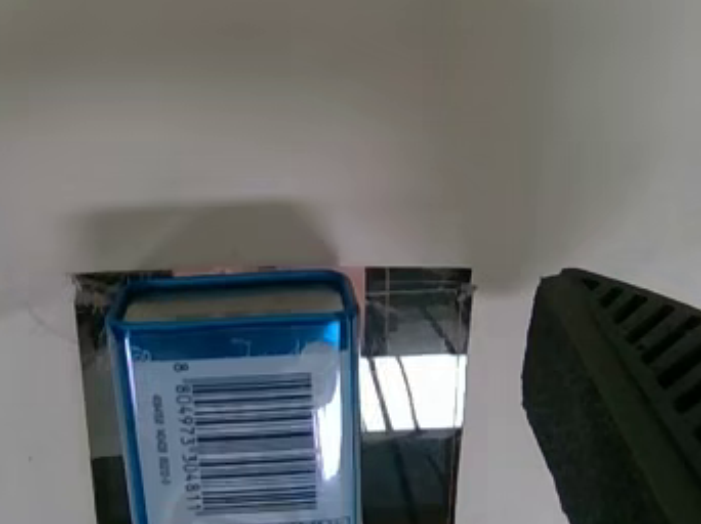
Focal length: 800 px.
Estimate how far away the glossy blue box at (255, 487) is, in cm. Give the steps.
True span ≈ 3.7 cm
Endpoints: (130, 494), (358, 482)
Span in pixels = √((358 − 130)² + (494 − 482)²) = 228 px
Depth = focal length × true span ÷ span in pixels = 800 × 3.7 ÷ 228 = 13.0 cm
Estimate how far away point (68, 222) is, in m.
0.135
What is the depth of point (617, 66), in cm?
12.9
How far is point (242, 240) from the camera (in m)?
0.137
